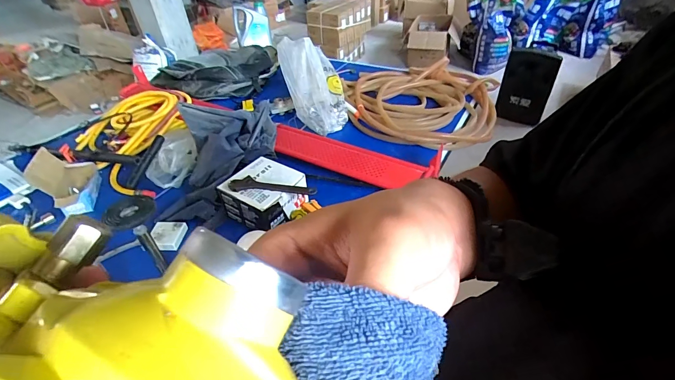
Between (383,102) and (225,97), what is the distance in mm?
827

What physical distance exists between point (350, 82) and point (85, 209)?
48.90 inches

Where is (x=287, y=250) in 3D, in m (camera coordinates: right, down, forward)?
(-0.021, 0.026, 0.145)

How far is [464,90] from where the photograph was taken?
1639mm

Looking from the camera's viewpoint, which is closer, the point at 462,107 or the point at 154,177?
the point at 154,177

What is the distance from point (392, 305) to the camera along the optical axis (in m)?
0.09

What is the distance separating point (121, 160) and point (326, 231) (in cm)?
139.2

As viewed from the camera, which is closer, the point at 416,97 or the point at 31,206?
the point at 31,206

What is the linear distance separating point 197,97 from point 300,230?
183.7cm

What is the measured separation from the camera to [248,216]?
0.96m

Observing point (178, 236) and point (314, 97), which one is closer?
point (178, 236)

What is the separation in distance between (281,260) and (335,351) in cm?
6.4

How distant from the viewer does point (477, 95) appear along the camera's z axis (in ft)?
5.49

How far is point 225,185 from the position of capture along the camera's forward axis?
96.6 centimetres

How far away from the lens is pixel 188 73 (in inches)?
74.87

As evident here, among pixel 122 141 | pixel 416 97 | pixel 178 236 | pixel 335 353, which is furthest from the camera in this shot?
pixel 416 97

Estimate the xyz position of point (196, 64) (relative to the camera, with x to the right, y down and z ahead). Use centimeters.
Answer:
(-80.2, -71.5, 194.6)

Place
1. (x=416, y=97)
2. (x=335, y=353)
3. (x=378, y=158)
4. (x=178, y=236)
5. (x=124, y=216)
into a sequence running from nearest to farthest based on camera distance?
(x=335, y=353)
(x=124, y=216)
(x=178, y=236)
(x=378, y=158)
(x=416, y=97)

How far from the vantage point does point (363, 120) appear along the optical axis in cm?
143.9

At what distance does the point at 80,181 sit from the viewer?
48.91 inches

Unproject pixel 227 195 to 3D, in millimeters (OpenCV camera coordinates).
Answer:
(-310, 16, 963)

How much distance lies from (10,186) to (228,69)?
3.387 feet

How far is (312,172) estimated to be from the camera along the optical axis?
114.1cm
